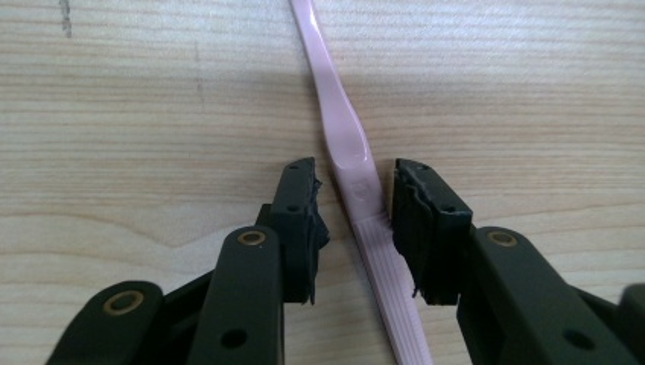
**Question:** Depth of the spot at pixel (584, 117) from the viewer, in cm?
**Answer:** ~10.7cm

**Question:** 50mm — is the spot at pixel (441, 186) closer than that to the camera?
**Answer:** no

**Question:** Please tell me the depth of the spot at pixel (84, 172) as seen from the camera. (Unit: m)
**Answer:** ~0.102m

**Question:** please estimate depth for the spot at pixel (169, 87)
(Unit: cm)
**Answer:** ~9.7cm

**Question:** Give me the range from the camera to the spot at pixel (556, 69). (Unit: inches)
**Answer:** ~4.0in

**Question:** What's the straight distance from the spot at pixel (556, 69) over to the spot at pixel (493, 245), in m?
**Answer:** ~0.071m

